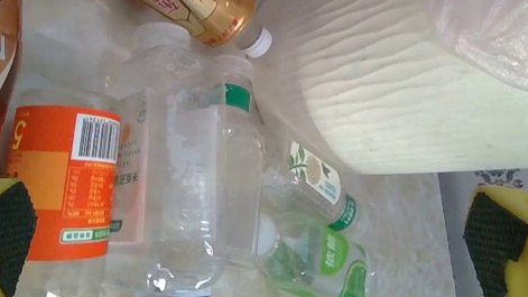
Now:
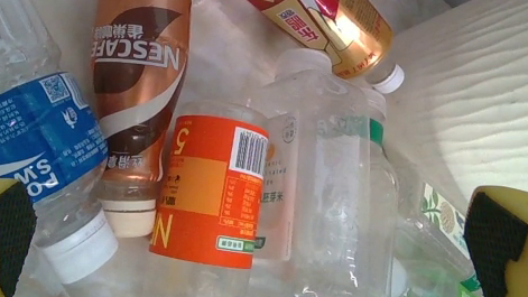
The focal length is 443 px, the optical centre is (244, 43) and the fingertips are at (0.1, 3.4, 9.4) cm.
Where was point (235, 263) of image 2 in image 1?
[84, 254]
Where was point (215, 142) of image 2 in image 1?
[55, 133]
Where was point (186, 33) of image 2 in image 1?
[15, 17]
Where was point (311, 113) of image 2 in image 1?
[161, 91]
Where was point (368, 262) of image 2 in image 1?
[228, 228]
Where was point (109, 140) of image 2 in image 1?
out of view
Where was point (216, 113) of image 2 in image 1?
[56, 101]
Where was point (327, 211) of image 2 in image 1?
[180, 187]
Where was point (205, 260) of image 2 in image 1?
[48, 256]
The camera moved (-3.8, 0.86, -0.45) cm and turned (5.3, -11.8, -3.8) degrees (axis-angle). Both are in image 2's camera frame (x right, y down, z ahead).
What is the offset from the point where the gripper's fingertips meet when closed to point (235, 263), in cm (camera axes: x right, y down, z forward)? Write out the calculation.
Match in image 1: (84, 254)
Lens distortion: small
Corrected for the turn = (84, 254) rotated by (-5.3, 11.8, 3.8) degrees = (162, 285)
Disparity in x = 162 − 235 = -73 px
Pixels from centre = 162 − 244 = -82 px
Depth = (focal length × move right − pixels from centre × move ahead) ÷ disparity = (443 × (-3.8) − (-82) × (-0.45)) ÷ (-73) = (-1683.4 − 36.9) ÷ (-73) = -1720.3 ÷ (-73) = 23.6 cm
Right of the camera = (x − centre x) × depth ÷ focal length = (235 − 244) × 23.6 ÷ 443 = -0.5 cm
Down from the camera = (y − centre y) × depth ÷ focal length = (263 − 43) × 23.6 ÷ 443 = 11.7 cm
From the fingertips = (right, down, depth) − fingertips = (-0.5, 11.7, 23.6) − (0.1, 3.4, 9.4) = (-0.6, 8.3, 14.2) cm
Would closing now pinch that exact spot? no
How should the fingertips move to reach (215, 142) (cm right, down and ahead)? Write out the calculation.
Match in image 1: (55, 133)
Lens distortion: small
Corrected for the turn = (55, 133) rotated by (-5.3, 11.8, 3.8) degrees = (146, 160)
Disparity in x = 146 − 215 = -69 px
Pixels from centre = 146 − 244 = -98 px
Depth = (focal length × move right − pixels from centre × move ahead) ÷ disparity = (443 × (-3.8) − (-98) × (-0.45)) ÷ (-69) = (-1683.4 − 44.1) ÷ (-69) = -1727.5 ÷ (-69) = 25.0 cm
Right of the camera = (x − centre x) × depth ÷ focal length = (215 − 244) × 25.0 ÷ 443 = -1.6 cm
Down from the camera = (y − centre y) × depth ÷ focal length = (142 − 43) × 25.0 ÷ 443 = 5.6 cm
From the fingertips = (right, down, depth) − fingertips = (-1.6, 5.6, 25.0) − (0.1, 3.4, 9.4) = (-1.7, 2.2, 15.6) cm
Would closing now pinch that exact spot? no
